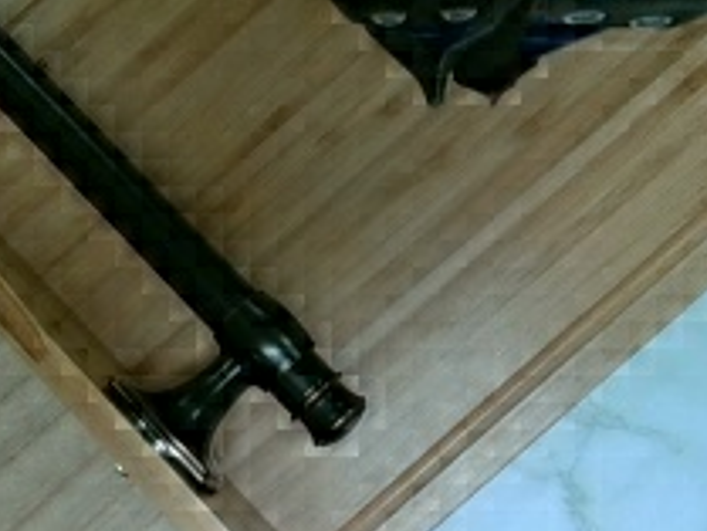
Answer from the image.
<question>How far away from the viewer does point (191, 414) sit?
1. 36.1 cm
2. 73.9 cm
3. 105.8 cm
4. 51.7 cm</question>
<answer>1</answer>
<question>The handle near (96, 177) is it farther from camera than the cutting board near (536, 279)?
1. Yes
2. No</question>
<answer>2</answer>
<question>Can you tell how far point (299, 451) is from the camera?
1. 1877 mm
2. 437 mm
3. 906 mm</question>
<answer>2</answer>
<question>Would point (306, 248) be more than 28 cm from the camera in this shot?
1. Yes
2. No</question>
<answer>1</answer>
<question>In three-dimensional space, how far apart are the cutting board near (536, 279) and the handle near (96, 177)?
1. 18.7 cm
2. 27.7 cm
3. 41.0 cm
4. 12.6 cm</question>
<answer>1</answer>
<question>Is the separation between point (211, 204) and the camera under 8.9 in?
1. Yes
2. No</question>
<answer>2</answer>
